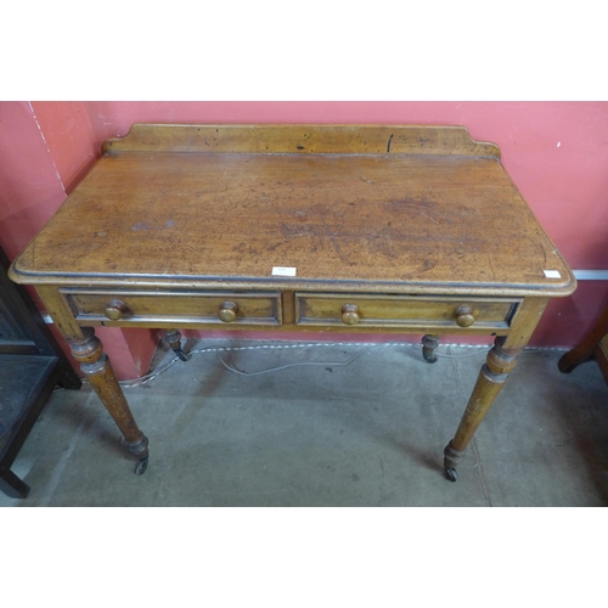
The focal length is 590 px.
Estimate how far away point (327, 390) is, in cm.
183.3
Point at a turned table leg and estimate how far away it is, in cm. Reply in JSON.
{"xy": [493, 378], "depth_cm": 128.9}
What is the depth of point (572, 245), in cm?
164.0
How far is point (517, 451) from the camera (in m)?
1.653
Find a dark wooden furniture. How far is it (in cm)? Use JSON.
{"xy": [298, 242], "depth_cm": 118.6}
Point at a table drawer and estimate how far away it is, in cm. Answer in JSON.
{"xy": [403, 310], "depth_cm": 117.8}
